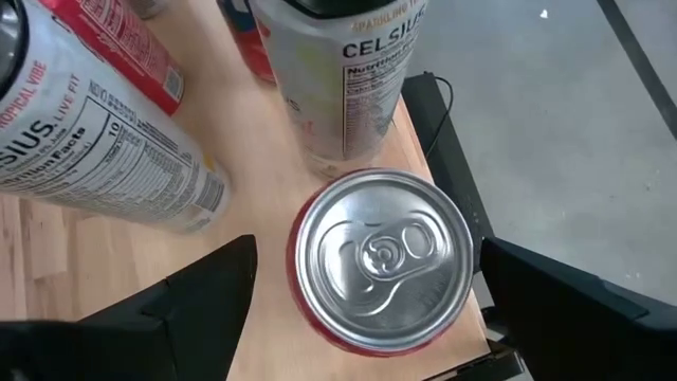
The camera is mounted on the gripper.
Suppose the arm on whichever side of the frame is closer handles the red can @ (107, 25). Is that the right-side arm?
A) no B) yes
A) no
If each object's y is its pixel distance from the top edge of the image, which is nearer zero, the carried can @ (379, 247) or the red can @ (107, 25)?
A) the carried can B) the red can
B) the red can
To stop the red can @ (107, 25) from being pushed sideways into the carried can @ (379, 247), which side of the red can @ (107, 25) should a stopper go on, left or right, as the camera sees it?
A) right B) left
A) right
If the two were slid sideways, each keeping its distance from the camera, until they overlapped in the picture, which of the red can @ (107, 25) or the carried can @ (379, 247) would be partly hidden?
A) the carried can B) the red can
B) the red can
